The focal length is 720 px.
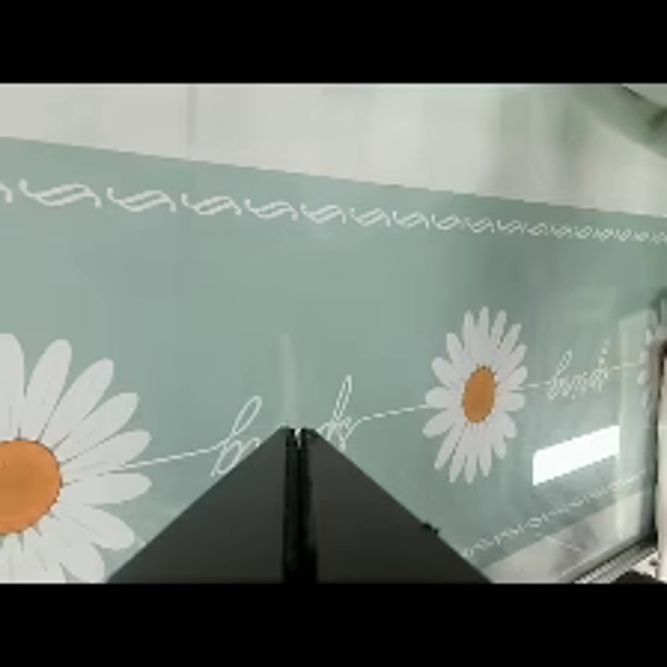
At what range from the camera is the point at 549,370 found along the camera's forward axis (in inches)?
21.47

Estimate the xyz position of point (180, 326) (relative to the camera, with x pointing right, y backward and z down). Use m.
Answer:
(-0.058, -0.316, -0.008)

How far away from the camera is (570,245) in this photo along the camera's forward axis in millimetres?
541

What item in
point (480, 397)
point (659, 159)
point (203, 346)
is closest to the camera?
point (203, 346)

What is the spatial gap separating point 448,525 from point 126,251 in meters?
0.297

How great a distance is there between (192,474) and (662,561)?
56.4 cm

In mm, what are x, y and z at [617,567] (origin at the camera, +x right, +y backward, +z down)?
(279, -649, 202)

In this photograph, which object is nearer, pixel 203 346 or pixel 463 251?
pixel 203 346

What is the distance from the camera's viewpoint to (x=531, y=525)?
558 mm

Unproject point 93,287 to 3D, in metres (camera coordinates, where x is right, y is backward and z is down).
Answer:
(-0.087, -0.286, -0.023)

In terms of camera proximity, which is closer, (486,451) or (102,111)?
(102,111)

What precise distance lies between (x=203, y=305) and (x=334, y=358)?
0.297 ft

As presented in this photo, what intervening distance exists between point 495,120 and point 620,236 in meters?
0.205

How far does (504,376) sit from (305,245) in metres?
0.212

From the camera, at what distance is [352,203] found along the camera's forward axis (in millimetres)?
378

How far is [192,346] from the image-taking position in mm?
321

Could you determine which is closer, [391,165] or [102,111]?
[102,111]

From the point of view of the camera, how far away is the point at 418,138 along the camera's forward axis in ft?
1.334

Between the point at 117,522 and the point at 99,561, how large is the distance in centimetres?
1.7

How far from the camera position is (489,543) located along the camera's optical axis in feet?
1.702

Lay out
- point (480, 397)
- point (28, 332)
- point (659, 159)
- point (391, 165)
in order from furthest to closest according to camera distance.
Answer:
1. point (659, 159)
2. point (480, 397)
3. point (391, 165)
4. point (28, 332)

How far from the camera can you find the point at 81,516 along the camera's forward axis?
29.5 centimetres

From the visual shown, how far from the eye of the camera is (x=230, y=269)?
330mm
